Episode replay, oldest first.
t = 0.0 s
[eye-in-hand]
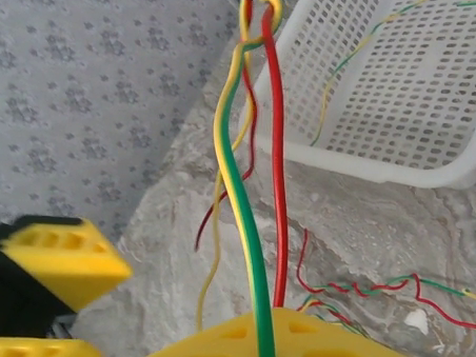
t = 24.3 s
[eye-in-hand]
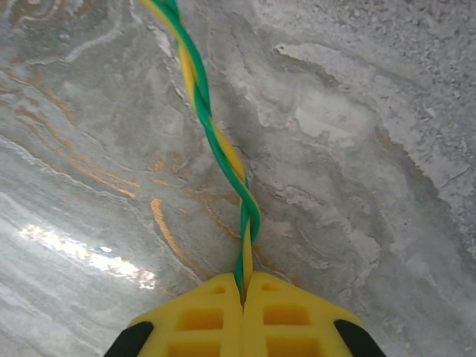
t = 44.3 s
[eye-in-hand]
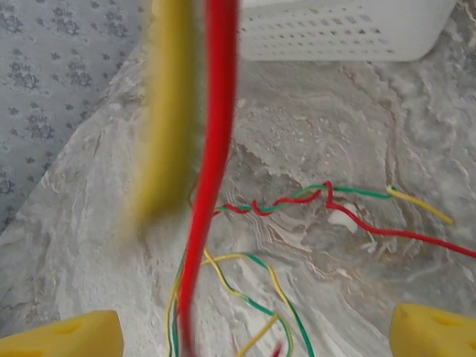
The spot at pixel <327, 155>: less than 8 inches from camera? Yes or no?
No
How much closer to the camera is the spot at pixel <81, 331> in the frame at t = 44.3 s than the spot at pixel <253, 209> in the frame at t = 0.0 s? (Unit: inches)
18.1 inches
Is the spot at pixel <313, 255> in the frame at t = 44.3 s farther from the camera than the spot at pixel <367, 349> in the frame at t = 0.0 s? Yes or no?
Yes
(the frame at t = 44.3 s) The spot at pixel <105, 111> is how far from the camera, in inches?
22.4 inches
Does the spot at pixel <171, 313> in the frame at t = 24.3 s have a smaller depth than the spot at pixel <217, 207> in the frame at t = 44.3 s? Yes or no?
Yes
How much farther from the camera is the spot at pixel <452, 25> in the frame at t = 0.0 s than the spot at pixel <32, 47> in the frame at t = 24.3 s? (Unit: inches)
13.7 inches
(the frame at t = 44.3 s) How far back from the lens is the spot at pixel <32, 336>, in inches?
3.0 inches
